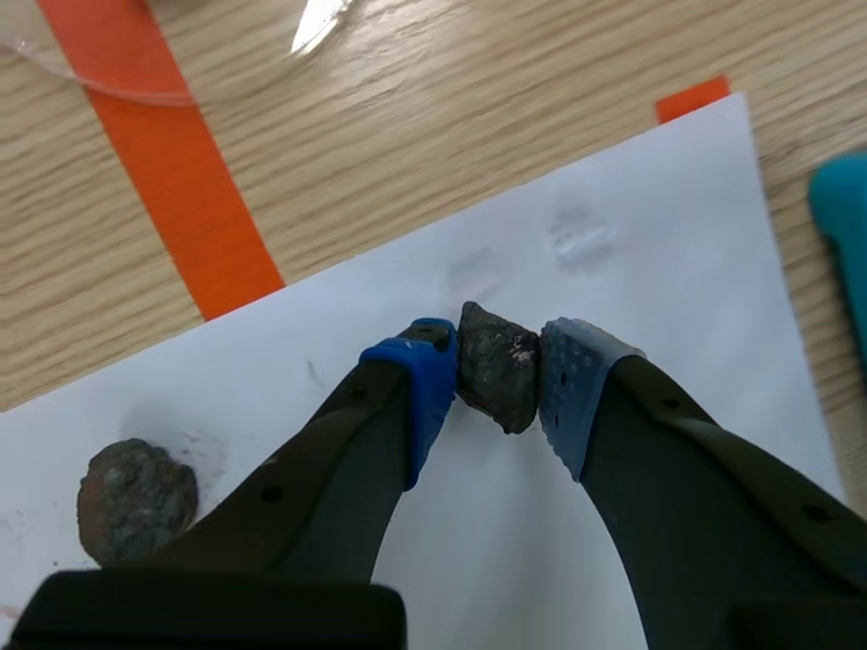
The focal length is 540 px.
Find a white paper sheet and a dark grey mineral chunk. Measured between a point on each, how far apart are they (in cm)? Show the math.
White paper sheet: at (652, 270), depth ≈ 13.3 cm
Dark grey mineral chunk: at (497, 362), depth ≈ 14.2 cm
Gap across the image ≈ 4.4 cm
Depth gap = 14.2 − 13.3 = 0.9 cm
Distance = √(gap across the image² + depth gap²) = √(4.4² + 0.9²) = 4.5 cm
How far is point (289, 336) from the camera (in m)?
0.125
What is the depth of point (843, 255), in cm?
13.2
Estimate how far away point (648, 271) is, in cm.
13.3
